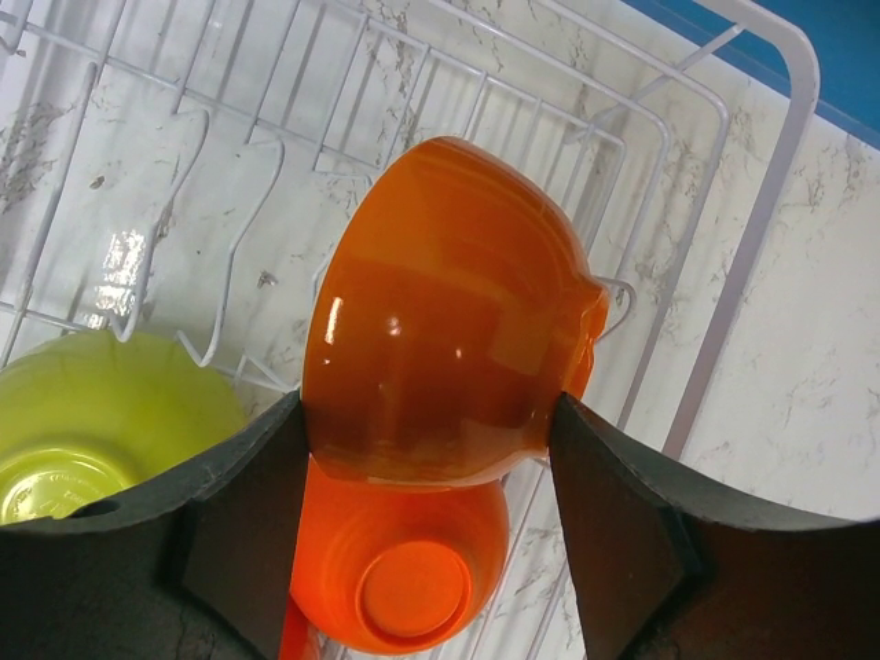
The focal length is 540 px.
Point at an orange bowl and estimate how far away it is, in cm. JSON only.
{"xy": [462, 308], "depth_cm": 12.9}
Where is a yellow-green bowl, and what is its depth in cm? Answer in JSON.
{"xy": [102, 413], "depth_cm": 18.4}
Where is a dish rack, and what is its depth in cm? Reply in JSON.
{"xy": [197, 147], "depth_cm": 24.9}
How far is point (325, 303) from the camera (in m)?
0.128
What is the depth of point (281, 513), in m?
0.115
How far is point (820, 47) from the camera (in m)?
0.305
